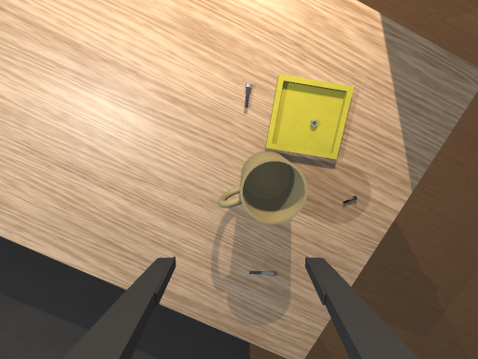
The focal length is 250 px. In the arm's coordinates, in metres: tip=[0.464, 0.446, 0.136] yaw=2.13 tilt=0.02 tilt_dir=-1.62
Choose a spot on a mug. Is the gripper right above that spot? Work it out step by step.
Mug: pixel (269, 189)
Spot straight below the gripper: (242, 183)
Error right in the picture ≈ 0.041 m
Error up in the picture ≈ -0.032 m
Picture right, in the arm's axes = (cos(yaw), sin(yaw)) = (cos(2.13), sin(2.13)) = (-0.531, 0.848)
Picture up, in the arm's axes = (-sin(yaw), cos(yaw)) = (-0.848, -0.531)
Move = error right × picture right + error up × picture up = 0.041 × (-0.531, 0.848) + (-0.032) × (-0.848, -0.531) = (0.005, 0.052) m
Goal = tip + move = (0.464, 0.446) + (0.005, 0.052) = (0.469, 0.498) m
Length of the move = √(0.005² + 0.052²) = 0.052 m
Lined up (within 0.02 m)? 0.052 ≥ 0.02, so no
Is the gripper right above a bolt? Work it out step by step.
Bolt: pixel (247, 94)
Spot straight below the gripper: (242, 183)
Error right in the picture ≈ 0.006 m
Error up in the picture ≈ 0.112 m
Picture right, in the arm's axes = (cos(yaw), sin(yaw)) = (cos(2.13), sin(2.13)) = (-0.531, 0.848)
Picture up, in the arm's axes = (-sin(yaw), cos(yaw)) = (-0.848, -0.531)
Move = error right × picture right + error up × picture up = 0.006 × (-0.531, 0.848) + 0.112 × (-0.848, -0.531) = (-0.098, -0.054) m
Goal = tip + move = (0.464, 0.446) + (-0.098, -0.054) = (0.366, 0.392) m
Length of the move = √((-0.098)² + (-0.054)²) = 0.112 m
Lined up (within 0.02 m)? 0.112 ≥ 0.02, so no
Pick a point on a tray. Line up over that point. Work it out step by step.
Tray: pixel (304, 108)
Spot straight below the gripper: (242, 183)
Error right in the picture ≈ 0.092 m
Error up in the picture ≈ 0.092 m
Picture right, in the arm's axes = (cos(yaw), sin(yaw)) = (cos(2.13), sin(2.13)) = (-0.531, 0.848)
Picture up, in the arm's axes = (-sin(yaw), cos(yaw)) = (-0.848, -0.531)
Move = error right × picture right + error up × picture up = 0.092 × (-0.531, 0.848) + 0.092 × (-0.848, -0.531) = (-0.127, 0.029) m
Goal = tip + move = (0.464, 0.446) + (-0.127, 0.029) = (0.337, 0.475) m
Length of the move = √((-0.127)² + 0.029²) = 0.130 m
Lined up before the move (within 0.02 m)? 0.130 ≥ 0.02, so no
